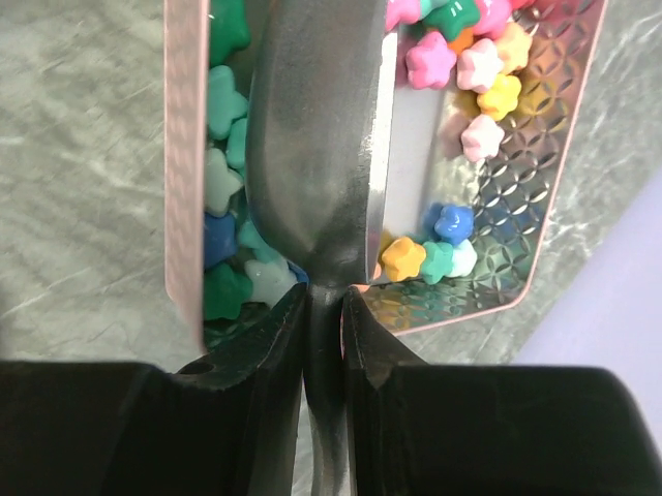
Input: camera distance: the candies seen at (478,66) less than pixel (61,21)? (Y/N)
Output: N
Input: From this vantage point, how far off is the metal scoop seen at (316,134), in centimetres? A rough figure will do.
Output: 11 centimetres from the camera.
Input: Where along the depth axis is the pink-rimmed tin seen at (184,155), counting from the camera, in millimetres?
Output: The camera is 123 millimetres from the pink-rimmed tin seen at (184,155).
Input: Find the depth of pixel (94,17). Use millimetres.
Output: The camera is 124 millimetres from pixel (94,17).
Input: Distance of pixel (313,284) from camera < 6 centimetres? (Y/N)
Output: N
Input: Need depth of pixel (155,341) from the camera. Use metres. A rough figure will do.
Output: Looks like 0.17 metres.
